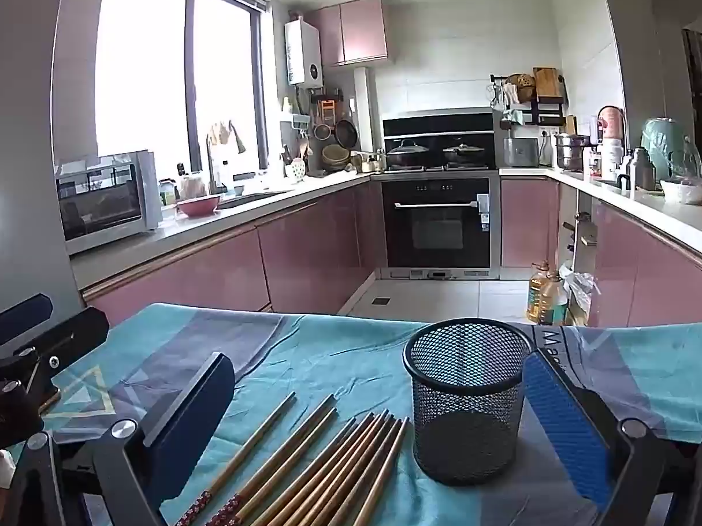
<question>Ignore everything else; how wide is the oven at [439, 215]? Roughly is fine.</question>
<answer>0.8 metres</answer>
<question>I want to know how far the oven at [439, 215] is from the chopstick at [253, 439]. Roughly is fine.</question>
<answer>2.3 metres</answer>
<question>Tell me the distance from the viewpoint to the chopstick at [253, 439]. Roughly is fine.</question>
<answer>0.3 metres</answer>
